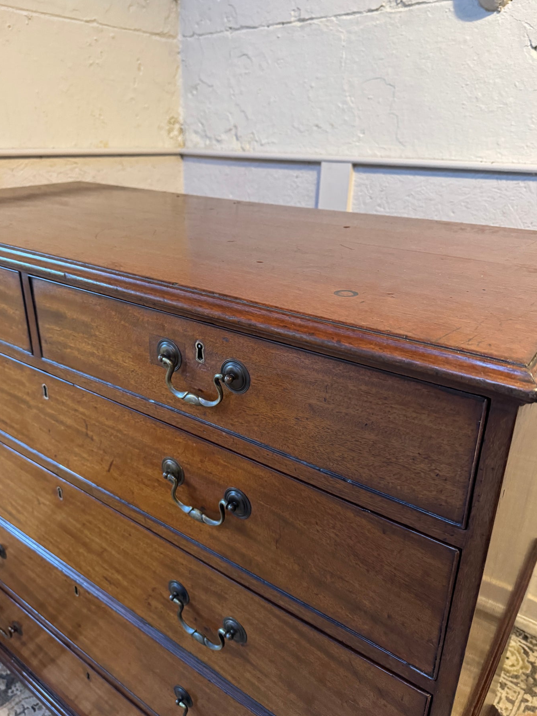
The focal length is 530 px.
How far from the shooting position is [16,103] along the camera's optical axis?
136cm

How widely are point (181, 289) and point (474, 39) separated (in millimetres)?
1007

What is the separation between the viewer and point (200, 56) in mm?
1632

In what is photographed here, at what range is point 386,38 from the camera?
127 centimetres

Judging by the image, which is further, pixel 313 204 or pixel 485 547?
pixel 313 204

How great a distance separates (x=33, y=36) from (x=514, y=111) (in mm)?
1199

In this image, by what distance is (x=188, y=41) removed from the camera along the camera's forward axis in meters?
1.65

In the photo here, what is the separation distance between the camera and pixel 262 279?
0.63 metres

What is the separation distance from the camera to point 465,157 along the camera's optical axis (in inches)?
48.5

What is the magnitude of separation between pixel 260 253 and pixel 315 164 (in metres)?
0.83

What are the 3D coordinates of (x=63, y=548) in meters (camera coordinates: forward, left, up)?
(0.95, 0.37, -0.34)

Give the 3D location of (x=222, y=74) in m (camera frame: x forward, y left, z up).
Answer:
(1.59, 0.14, 0.87)

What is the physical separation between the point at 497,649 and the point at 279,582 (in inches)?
18.4

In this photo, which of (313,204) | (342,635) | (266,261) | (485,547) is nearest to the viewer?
(485,547)

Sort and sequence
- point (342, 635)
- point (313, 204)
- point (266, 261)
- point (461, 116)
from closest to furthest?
point (342, 635), point (266, 261), point (461, 116), point (313, 204)

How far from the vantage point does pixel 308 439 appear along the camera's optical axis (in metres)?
0.54

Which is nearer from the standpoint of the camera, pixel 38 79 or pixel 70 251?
pixel 70 251

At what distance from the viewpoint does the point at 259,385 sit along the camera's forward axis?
22.0 inches

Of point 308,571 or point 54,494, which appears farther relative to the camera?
point 54,494

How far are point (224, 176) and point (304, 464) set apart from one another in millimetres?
1356

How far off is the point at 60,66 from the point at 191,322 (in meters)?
1.22

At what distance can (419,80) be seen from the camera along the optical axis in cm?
124

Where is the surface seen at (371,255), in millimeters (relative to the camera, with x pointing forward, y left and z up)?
(767, -150, 150)
